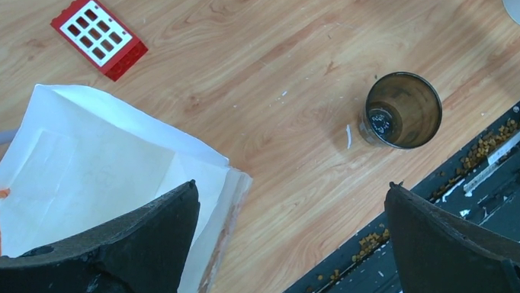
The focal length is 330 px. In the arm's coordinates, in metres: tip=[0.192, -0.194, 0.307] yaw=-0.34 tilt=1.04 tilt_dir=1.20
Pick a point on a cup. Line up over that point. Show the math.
Cup: pixel (399, 123)
Where the gripper would land: (280, 197)
Offset right in the picture: about 0.159 m
Offset up in the picture: about 0.099 m
Picture right, in the arm's axes = (cos(yaw), sin(yaw)) = (cos(-0.34), sin(-0.34)) = (0.943, -0.333)
Picture up, in the arm's axes = (-sin(yaw), cos(yaw)) = (0.333, 0.943)
Move = offset right * picture right + offset up * picture up = 0.159 * (0.943, -0.333) + 0.099 * (0.333, 0.943) = (0.183, 0.040) m
Goal = tip + move = (0.192, -0.194) + (0.183, 0.040) = (0.375, -0.154) m
Length of the move = sqrt(0.183^2 + 0.040^2) = 0.187 m
Lined up before moving (within 0.02 m)? 0.187 >= 0.02, so no
